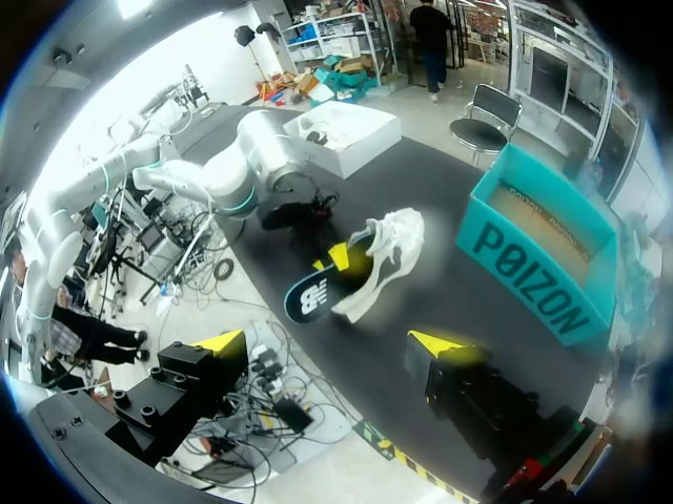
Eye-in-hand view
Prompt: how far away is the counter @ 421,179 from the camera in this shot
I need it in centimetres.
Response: That's 58 centimetres.

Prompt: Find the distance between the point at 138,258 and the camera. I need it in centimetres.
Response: Somewhere near 158 centimetres.

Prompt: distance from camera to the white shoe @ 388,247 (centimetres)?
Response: About 39 centimetres from the camera.

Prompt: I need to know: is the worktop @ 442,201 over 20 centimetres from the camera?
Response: yes

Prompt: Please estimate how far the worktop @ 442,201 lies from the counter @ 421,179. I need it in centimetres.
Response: That's roughly 10 centimetres.

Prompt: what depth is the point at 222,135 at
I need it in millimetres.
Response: 1216 millimetres.

